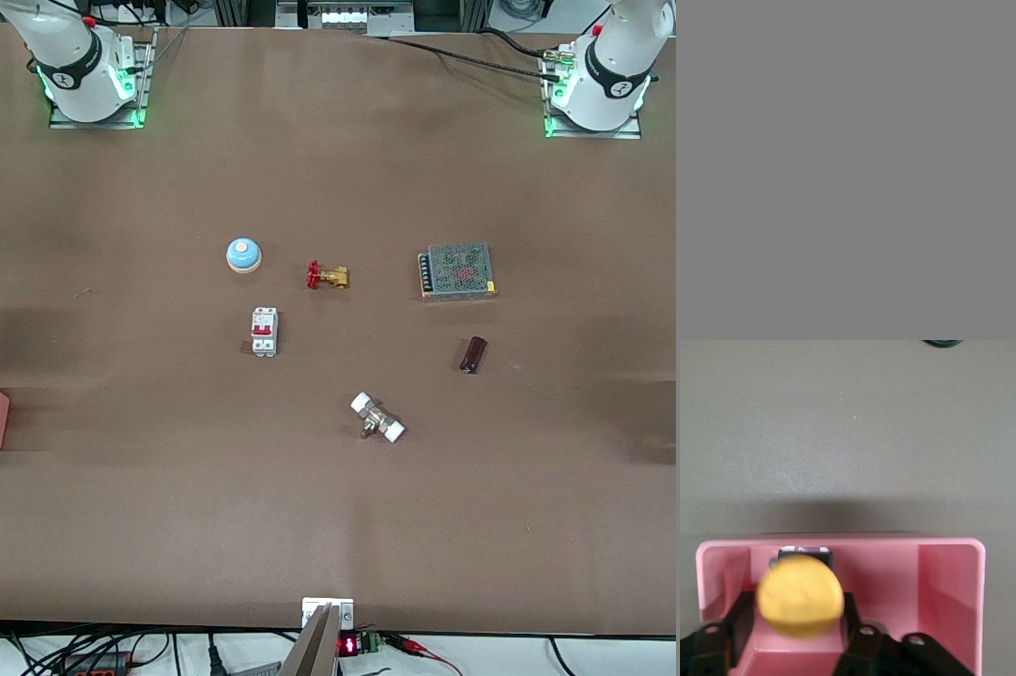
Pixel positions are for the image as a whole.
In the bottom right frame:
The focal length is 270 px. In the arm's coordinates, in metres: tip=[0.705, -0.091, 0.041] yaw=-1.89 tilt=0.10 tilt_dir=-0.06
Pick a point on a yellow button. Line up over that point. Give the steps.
Yellow button: pixel (800, 595)
Spot straight below the gripper: (798, 607)
Error right in the picture ≈ 0.004 m
Error up in the picture ≈ 0.019 m
Picture right, in the arm's axes = (cos(yaw), sin(yaw)) = (cos(-1.89), sin(-1.89)) = (-0.314, -0.949)
Picture up, in the arm's axes = (-sin(yaw), cos(yaw)) = (0.949, -0.314)
Move = error right × picture right + error up × picture up = 0.004 × (-0.314, -0.949) + 0.019 × (0.949, -0.314) = (0.017, -0.010) m
Goal = tip + move = (0.705, -0.091) + (0.017, -0.010) = (0.722, -0.101) m
Distance to move = √(0.017² + (-0.010)²) = 0.01972 m
Lined up before the move (within 0.02 m)? 0.01972 < 0.02, so yes
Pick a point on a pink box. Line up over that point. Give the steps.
Pink box: pixel (940, 578)
Spot straight below the gripper: (798, 607)
Error right in the picture ≈ 0.091 m
Error up in the picture ≈ 0.013 m
Picture right, in the arm's axes = (cos(yaw), sin(yaw)) = (cos(-1.89), sin(-1.89)) = (-0.314, -0.949)
Picture up, in the arm's axes = (-sin(yaw), cos(yaw)) = (0.949, -0.314)
Move = error right × picture right + error up × picture up = 0.091 × (-0.314, -0.949) + 0.013 × (0.949, -0.314) = (-0.016, -0.090) m
Goal = tip + move = (0.705, -0.091) + (-0.016, -0.090) = (0.689, -0.181) m
Distance to move = √((-0.016)² + (-0.090)²) = 0.091 m
Lined up before the move (within 0.02 m)? 0.091 ≥ 0.02, so no
